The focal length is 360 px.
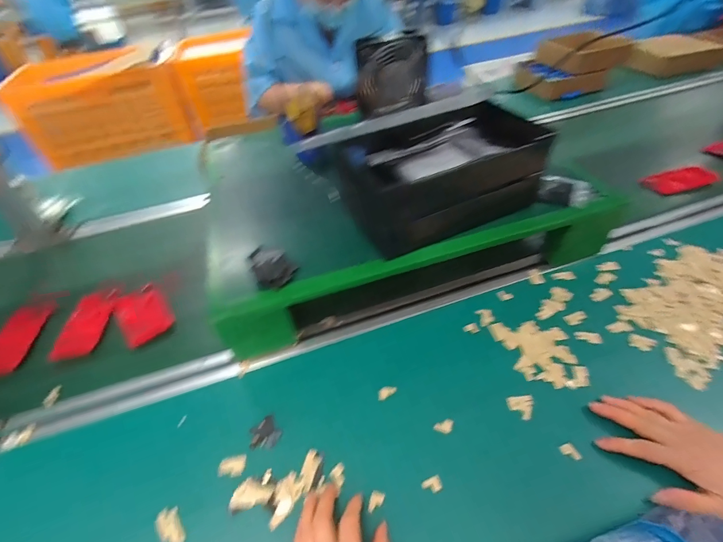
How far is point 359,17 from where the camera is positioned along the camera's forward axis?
3.329 feet

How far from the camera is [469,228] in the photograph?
0.559 meters

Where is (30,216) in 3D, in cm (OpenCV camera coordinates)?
(-64.2, -10.5, 69.8)

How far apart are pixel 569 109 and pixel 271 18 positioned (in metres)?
0.922

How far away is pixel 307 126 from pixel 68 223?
0.584m

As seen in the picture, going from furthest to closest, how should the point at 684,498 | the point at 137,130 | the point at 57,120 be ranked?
the point at 137,130 → the point at 57,120 → the point at 684,498

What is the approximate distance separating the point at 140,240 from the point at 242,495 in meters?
0.591

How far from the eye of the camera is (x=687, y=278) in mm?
540

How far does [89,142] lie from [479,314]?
1820 mm

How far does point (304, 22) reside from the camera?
939 millimetres

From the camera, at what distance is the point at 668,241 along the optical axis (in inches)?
23.43

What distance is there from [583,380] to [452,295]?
0.675ft

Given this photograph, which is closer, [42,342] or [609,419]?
[609,419]

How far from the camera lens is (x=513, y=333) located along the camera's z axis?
50.1 cm

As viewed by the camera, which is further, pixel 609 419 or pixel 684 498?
pixel 609 419

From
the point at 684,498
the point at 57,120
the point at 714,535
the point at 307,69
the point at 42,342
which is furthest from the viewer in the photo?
the point at 57,120

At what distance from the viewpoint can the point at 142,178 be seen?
43.09 inches

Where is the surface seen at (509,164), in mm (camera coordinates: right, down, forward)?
(203, -146, 493)

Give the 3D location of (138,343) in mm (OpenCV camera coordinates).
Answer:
(-324, 104, 522)

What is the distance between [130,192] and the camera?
1053mm

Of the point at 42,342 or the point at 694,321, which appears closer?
the point at 694,321

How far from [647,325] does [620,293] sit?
2.21 inches

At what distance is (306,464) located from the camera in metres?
0.406
